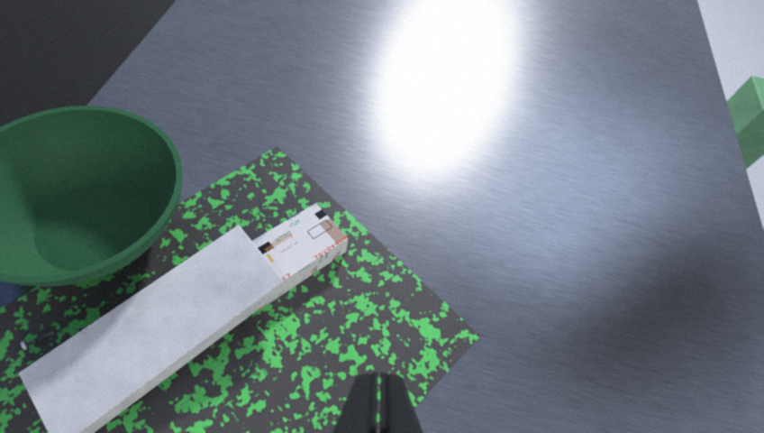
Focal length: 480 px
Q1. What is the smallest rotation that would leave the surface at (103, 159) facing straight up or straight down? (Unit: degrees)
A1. 55°.

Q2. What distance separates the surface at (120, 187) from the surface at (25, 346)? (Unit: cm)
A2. 15 centimeters.

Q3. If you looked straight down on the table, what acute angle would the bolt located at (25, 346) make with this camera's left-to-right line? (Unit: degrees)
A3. 33°.

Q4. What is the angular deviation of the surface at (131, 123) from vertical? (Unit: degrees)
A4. 16°.

